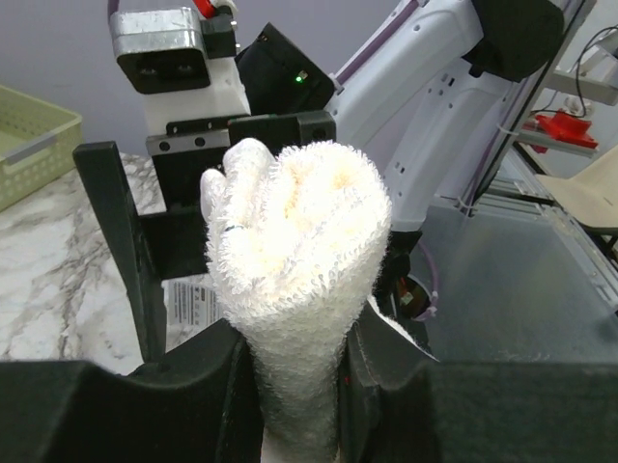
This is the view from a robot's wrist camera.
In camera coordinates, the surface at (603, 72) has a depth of 67.5 centimeters.
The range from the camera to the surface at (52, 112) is 65.3 centimeters.
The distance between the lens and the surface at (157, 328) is 22.9 centimeters.
